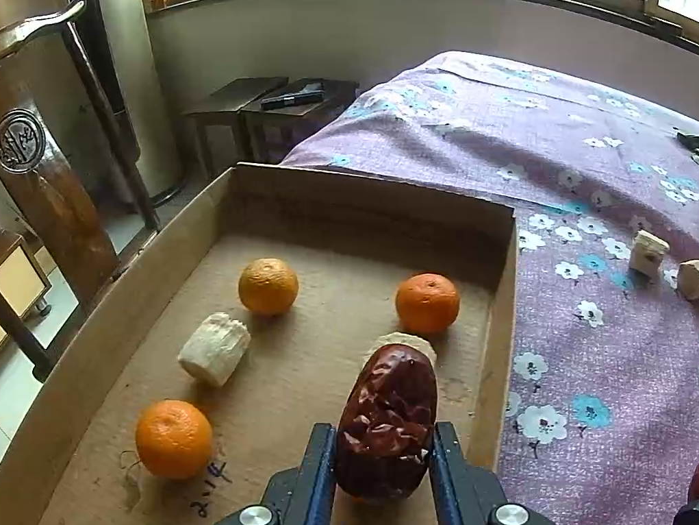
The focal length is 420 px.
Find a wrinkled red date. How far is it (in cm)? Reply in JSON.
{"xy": [386, 421], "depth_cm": 10.6}
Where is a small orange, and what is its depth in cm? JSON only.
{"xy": [173, 436], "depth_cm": 15.4}
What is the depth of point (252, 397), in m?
0.20
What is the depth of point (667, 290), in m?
0.26
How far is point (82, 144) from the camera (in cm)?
139.1
